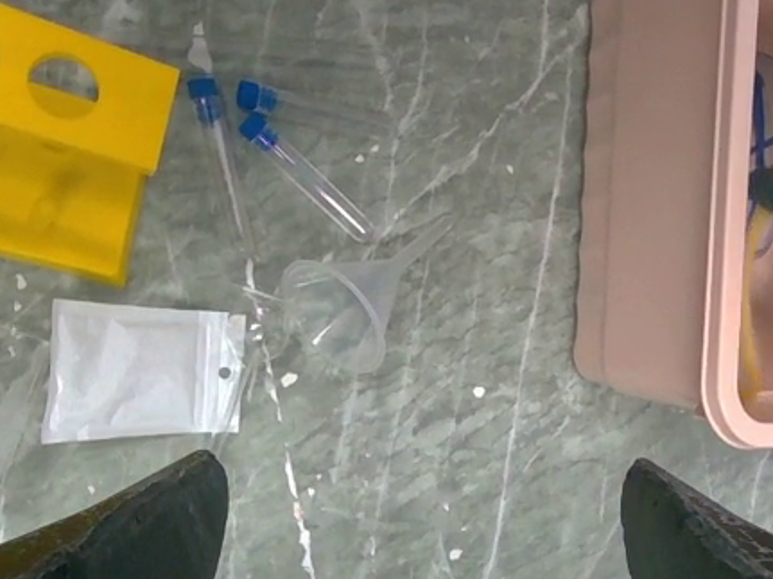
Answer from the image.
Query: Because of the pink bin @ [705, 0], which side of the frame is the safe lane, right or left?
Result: left
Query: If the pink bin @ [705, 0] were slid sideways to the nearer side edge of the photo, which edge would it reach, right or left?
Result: right
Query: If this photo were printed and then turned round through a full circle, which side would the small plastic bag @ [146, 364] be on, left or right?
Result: left
